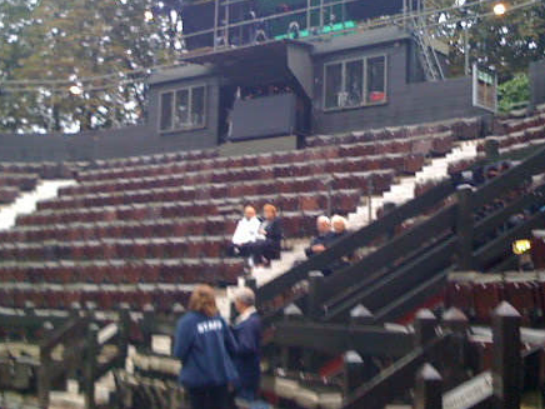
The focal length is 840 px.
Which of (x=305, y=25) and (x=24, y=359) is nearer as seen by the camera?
(x=24, y=359)

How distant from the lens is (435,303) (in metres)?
7.32

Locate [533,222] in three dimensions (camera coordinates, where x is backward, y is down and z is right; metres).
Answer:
(-7.56, 0.15, 2.32)

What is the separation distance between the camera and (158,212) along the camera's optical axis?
15.9 m

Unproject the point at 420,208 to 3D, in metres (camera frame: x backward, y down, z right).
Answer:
(-8.02, 0.03, 1.40)

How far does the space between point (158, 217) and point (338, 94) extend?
6356 mm

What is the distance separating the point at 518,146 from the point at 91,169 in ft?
42.7

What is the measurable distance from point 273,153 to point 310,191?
450 centimetres

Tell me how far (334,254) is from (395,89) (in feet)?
39.1

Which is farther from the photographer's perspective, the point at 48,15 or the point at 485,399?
the point at 48,15

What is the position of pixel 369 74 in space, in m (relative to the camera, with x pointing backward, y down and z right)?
(-19.68, -3.05, 2.27)

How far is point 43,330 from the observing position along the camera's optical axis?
1044 centimetres

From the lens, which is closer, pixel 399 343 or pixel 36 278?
pixel 399 343

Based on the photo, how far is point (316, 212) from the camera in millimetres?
12768

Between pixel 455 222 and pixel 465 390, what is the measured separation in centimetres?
346

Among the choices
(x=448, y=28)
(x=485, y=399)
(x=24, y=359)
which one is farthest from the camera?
(x=448, y=28)

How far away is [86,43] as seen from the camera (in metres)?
33.0

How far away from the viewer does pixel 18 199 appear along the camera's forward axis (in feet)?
66.3

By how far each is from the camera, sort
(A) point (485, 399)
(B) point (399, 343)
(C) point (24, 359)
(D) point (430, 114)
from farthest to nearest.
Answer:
(D) point (430, 114) > (C) point (24, 359) > (B) point (399, 343) > (A) point (485, 399)

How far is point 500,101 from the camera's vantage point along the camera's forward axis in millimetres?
23771

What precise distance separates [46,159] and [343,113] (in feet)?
31.5

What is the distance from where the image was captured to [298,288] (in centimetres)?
963

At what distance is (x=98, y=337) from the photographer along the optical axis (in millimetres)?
9331
